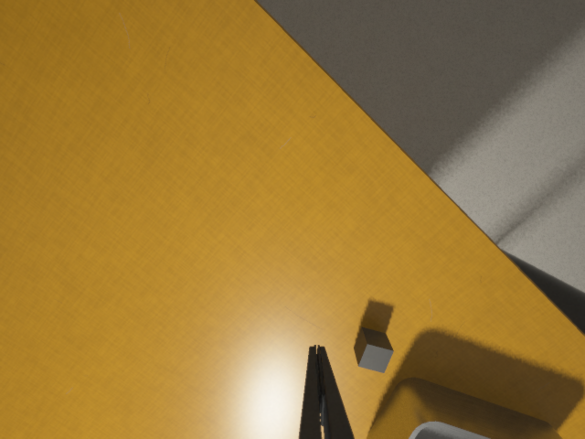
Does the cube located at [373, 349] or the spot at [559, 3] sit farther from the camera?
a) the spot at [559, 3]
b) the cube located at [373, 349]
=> a
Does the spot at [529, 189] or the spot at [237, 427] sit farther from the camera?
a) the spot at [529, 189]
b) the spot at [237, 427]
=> a
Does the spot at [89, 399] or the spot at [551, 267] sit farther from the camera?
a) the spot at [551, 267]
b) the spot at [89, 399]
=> a
